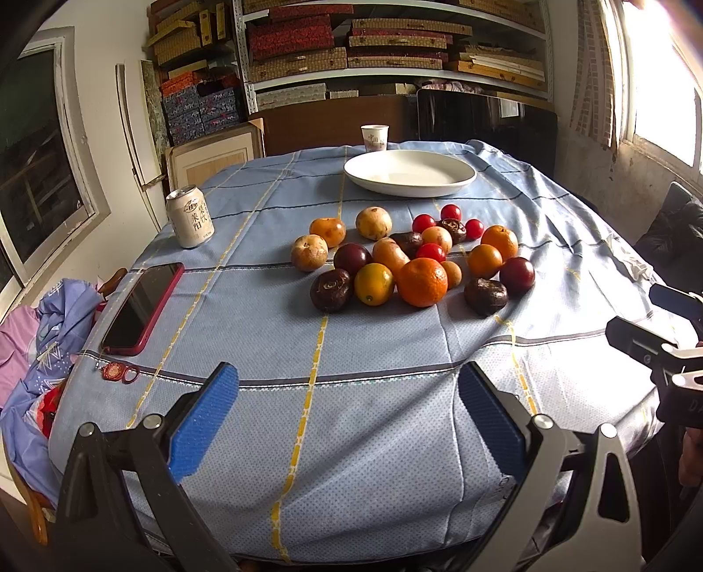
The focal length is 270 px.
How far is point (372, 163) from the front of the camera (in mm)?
548

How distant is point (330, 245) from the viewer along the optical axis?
323 mm

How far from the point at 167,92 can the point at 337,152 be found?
146.6cm

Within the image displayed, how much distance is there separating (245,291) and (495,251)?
0.277 metres

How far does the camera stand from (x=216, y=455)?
0.139 m

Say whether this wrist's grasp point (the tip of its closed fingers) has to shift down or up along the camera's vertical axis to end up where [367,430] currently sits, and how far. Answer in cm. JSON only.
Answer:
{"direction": "down", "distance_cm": 4.9}

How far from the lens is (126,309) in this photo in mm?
267

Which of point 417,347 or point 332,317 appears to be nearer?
point 417,347

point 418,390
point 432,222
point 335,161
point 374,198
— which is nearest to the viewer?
point 418,390

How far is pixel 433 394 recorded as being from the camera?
152 millimetres

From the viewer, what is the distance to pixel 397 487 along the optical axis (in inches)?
4.41

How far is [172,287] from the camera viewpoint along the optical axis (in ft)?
0.985

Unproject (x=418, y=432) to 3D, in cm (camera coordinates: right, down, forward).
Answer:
(4.0, 8.2, 13.6)

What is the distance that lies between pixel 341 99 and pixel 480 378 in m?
1.556

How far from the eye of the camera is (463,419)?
13.9 centimetres

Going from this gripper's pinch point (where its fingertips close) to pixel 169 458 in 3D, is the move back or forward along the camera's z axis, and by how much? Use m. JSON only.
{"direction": "back", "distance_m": 0.079}

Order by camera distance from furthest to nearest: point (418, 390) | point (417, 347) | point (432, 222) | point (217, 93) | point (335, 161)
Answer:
point (217, 93) > point (335, 161) > point (432, 222) > point (417, 347) > point (418, 390)

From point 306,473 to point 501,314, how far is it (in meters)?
0.206

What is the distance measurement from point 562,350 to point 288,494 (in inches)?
9.05

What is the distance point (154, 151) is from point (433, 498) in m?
1.900

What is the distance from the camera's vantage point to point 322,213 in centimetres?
41.2

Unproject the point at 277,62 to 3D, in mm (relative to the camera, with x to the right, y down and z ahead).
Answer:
(-380, -1227, 1033)

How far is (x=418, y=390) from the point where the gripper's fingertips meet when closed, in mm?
66

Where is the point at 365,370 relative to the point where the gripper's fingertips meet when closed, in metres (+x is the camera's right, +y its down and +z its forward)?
(0.013, 0.022, 0.056)

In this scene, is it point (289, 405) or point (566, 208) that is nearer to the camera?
point (289, 405)

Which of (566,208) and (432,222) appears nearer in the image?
(432,222)

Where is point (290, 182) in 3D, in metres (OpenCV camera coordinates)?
(-0.124, -0.234, 0.545)
